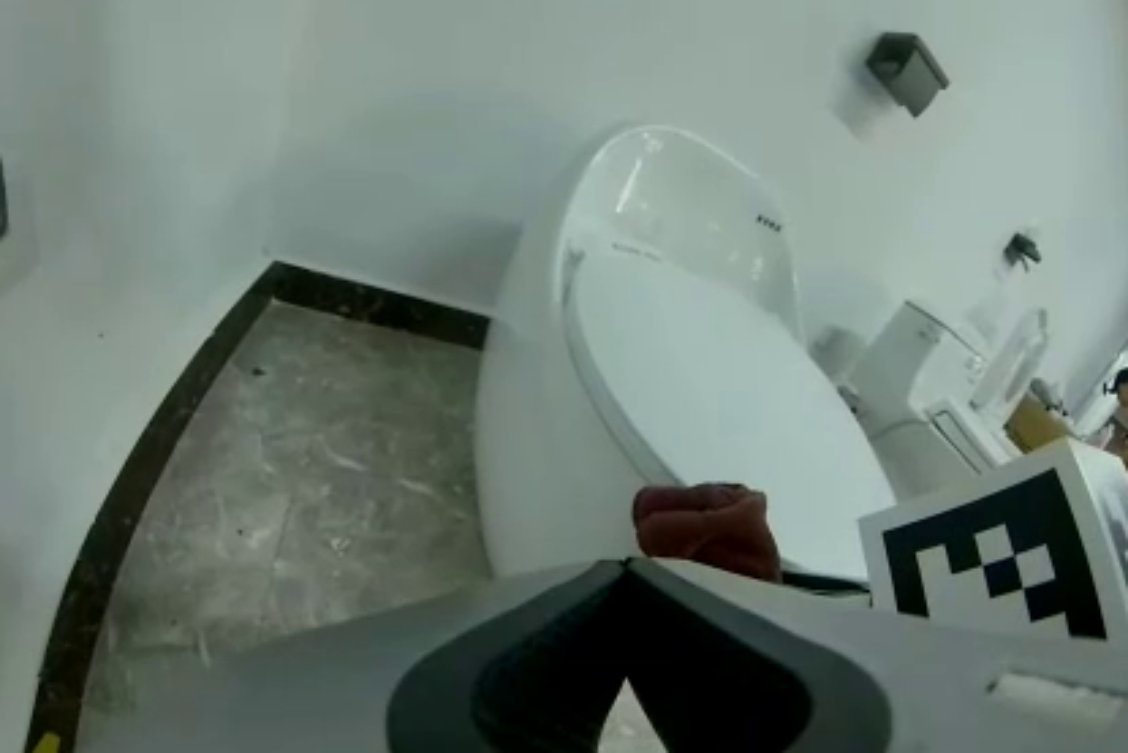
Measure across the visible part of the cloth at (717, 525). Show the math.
True span ≈ 7.0 cm
Endpoints: (635, 508), (773, 537)
Span in pixels = sqrt((773 - 635)^2 + (537 - 508)^2) = 141 px
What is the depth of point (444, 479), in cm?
63.0
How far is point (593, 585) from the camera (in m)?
0.091
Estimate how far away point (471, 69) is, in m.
0.617
